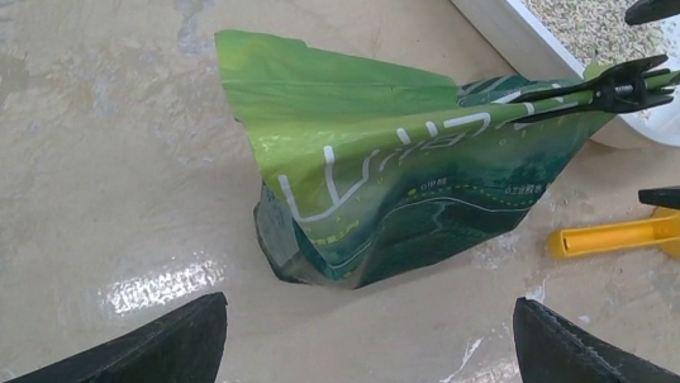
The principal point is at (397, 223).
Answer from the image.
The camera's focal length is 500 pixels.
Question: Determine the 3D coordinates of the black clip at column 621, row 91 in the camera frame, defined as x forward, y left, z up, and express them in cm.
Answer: (22.5, -10.3, 6.0)

